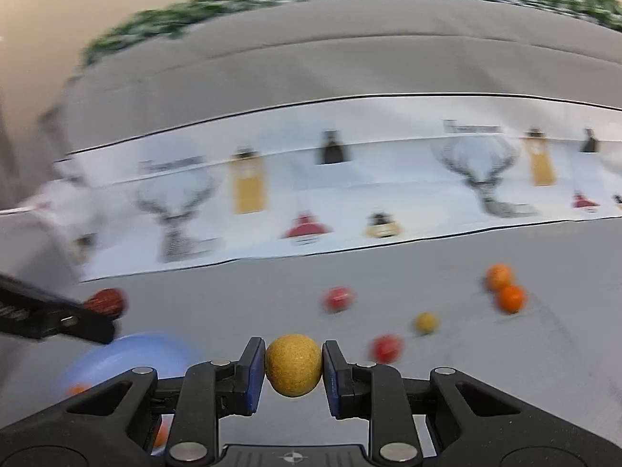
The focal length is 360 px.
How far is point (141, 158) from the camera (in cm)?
67.0
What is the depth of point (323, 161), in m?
0.653
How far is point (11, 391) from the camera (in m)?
0.371
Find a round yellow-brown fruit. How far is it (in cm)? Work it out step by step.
Pixel: (293, 356)
Endpoints: (293, 334), (293, 397)
Apparent span = 397 − 334 = 63 px
Real span ≈ 2.5 cm
Depth = focal length × real span ÷ apparent span = 360 × 2.5 ÷ 63 = 14.3 cm
